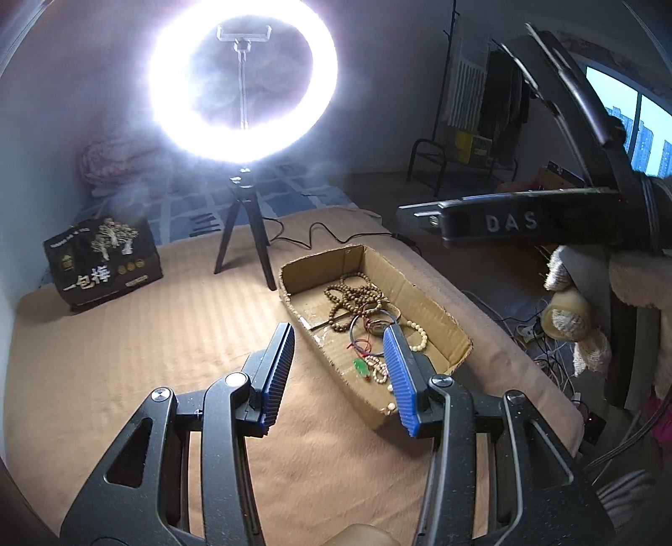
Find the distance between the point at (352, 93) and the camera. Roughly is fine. 1.54 meters
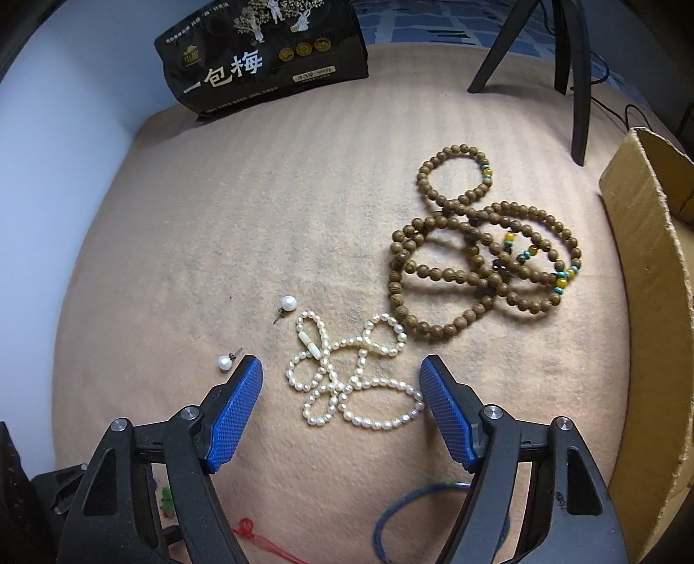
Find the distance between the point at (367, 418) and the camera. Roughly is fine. 0.12 meters
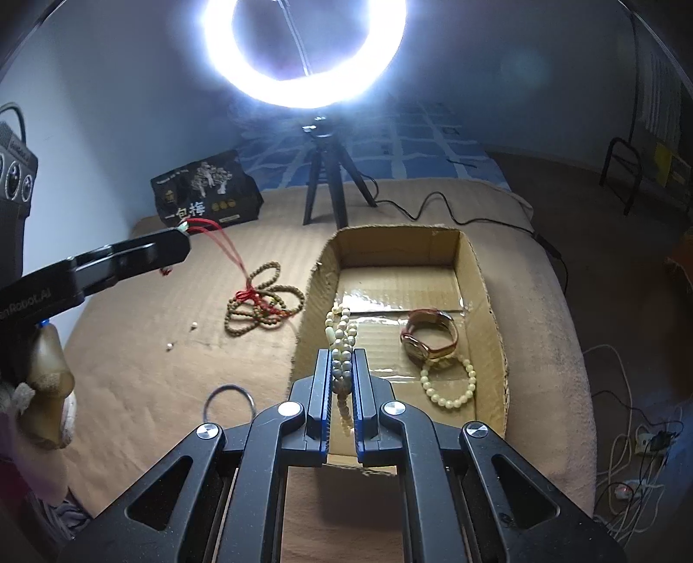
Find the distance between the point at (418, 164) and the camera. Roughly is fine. 0.58 meters
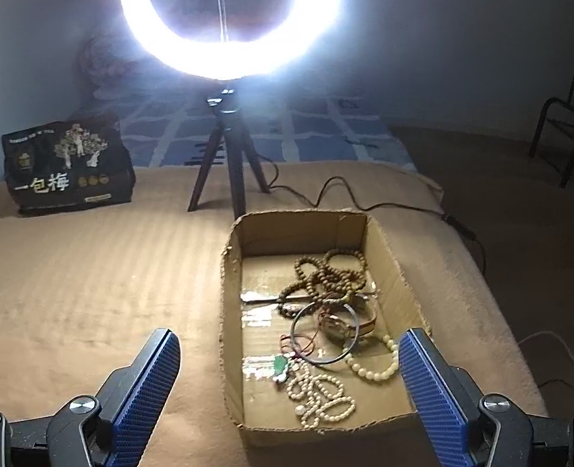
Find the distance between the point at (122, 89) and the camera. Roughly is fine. 1.06 meters
